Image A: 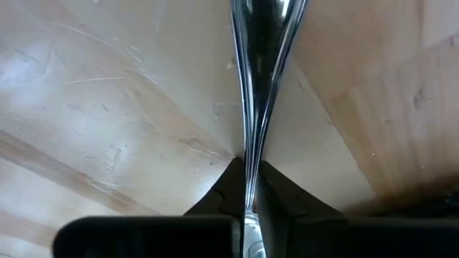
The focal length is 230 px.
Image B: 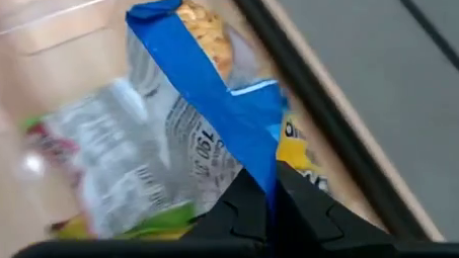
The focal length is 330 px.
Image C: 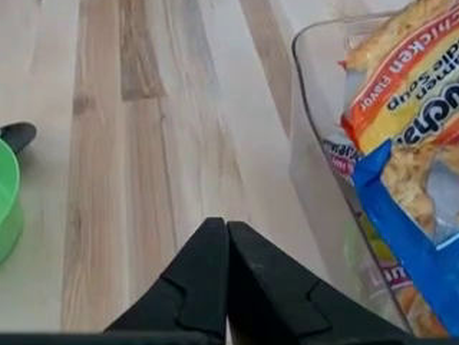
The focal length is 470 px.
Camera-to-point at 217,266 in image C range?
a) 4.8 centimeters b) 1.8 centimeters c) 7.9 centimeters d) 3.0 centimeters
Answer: c) 7.9 centimeters
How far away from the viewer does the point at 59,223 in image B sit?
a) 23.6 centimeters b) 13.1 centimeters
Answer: a) 23.6 centimeters
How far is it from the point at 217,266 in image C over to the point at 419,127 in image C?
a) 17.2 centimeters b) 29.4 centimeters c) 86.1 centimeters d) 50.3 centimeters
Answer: a) 17.2 centimeters
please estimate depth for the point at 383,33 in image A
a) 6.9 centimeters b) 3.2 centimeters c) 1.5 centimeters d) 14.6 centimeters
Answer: a) 6.9 centimeters
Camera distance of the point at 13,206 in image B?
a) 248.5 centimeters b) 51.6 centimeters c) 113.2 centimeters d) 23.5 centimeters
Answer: d) 23.5 centimeters
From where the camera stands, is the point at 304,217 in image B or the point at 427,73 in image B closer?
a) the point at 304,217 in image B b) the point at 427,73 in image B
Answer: a) the point at 304,217 in image B
